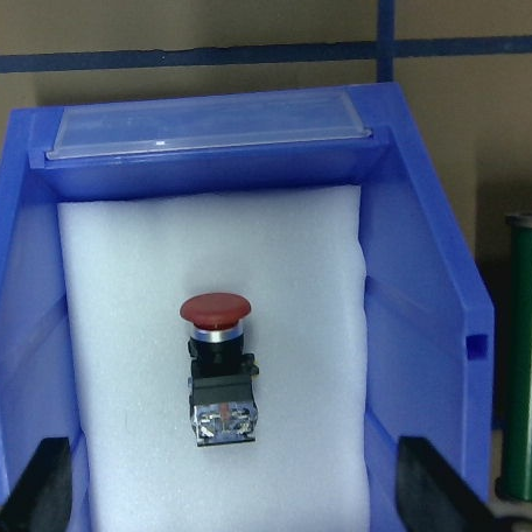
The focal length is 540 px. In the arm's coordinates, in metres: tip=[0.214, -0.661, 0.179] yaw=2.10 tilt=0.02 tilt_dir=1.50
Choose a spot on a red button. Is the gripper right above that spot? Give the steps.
Red button: at (212, 310)
Where the gripper would land: (218, 336)
Error right in the image: about -0.003 m
Error up in the image: about 0.015 m
Image right, in the arm's axes = (cos(yaw), sin(yaw)) = (cos(2.10), sin(2.10)) = (-0.505, 0.863)
Image up, in the arm's axes = (-sin(yaw), cos(yaw)) = (-0.863, -0.505)
Move = error right * image right + error up * image up = -0.003 * (-0.505, 0.863) + 0.015 * (-0.863, -0.505) = (-0.011, -0.010) m
Target = tip + move = (0.214, -0.661) + (-0.011, -0.010) = (0.203, -0.671) m
Length of the move = sqrt((-0.011)^2 + (-0.010)^2) = 0.015 m
Lined up (within 0.02 m)? 0.015 < 0.02, so yes
